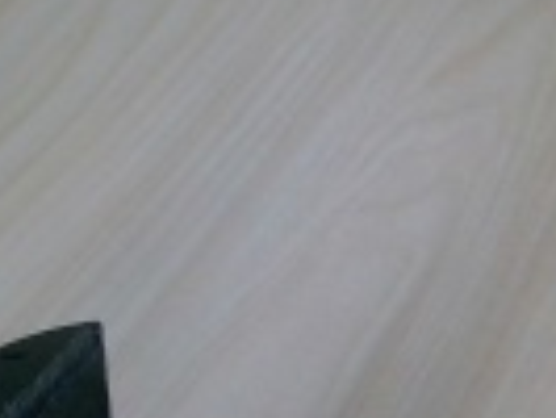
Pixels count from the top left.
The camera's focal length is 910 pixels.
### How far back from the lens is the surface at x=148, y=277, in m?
Around 0.283 m.

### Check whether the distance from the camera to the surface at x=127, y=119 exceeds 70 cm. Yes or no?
no

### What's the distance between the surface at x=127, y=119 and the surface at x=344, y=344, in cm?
approx 10.8 cm

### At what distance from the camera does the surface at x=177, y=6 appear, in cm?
The surface at x=177, y=6 sits about 34.0 cm away.

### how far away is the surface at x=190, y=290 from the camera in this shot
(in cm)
Approximately 28.0 cm.

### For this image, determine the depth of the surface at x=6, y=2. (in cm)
It's about 34.3 cm away.

